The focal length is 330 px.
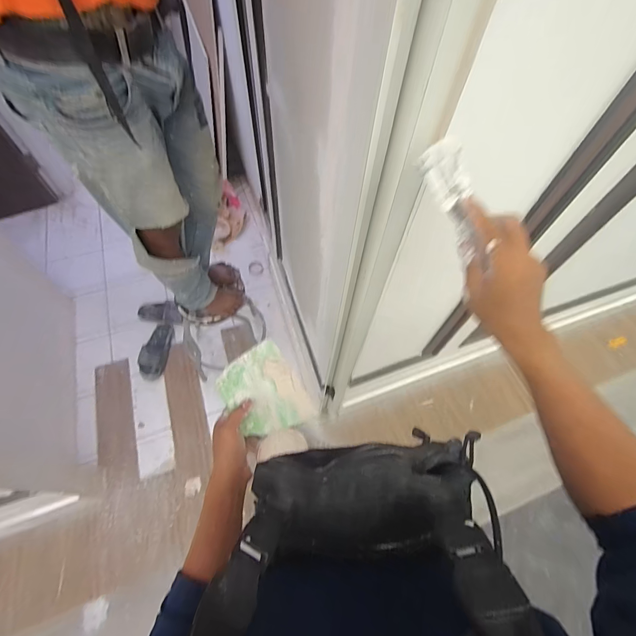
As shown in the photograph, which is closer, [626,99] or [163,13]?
[626,99]

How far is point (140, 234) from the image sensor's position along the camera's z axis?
77.0cm

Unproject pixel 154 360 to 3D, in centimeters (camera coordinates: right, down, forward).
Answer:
(-81.0, 21.2, 165.1)

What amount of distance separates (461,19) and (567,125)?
303 millimetres

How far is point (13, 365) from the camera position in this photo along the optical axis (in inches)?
53.02

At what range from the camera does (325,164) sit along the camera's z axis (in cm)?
53.2

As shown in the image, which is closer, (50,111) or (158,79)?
(50,111)

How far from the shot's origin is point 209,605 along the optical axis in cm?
23.8

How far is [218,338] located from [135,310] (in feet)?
1.613

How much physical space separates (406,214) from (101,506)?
1.605 m

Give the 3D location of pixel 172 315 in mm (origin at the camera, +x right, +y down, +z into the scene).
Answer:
(-760, -11, 1735)

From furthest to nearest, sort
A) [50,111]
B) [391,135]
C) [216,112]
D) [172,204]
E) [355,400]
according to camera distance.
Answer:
[216,112] > [355,400] > [172,204] > [50,111] > [391,135]

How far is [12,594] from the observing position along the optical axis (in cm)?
120.3

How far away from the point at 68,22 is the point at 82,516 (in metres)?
1.590

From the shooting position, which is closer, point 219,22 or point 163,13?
point 163,13

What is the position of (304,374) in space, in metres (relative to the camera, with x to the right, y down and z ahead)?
(-0.063, 0.256, 1.510)

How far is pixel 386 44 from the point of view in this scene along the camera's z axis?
300 millimetres

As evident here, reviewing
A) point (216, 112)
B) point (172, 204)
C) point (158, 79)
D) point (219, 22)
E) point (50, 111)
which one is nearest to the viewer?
point (50, 111)

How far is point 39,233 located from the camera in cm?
204.1

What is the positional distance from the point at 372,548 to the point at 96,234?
2.394 m

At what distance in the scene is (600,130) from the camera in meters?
0.477

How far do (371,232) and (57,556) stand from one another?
1.649m

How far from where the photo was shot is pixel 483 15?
294 millimetres
